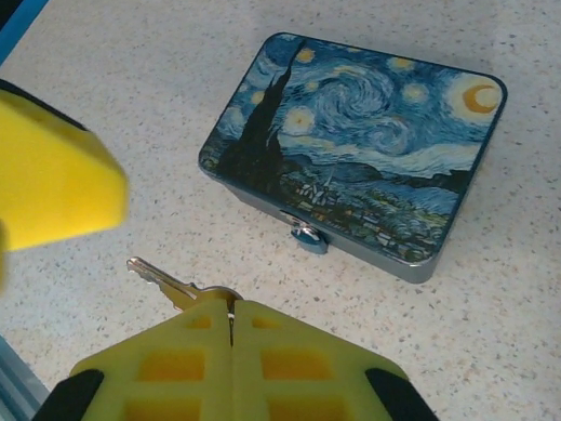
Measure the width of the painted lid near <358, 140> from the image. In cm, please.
17.3 cm

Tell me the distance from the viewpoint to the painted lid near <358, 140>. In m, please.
0.274 m

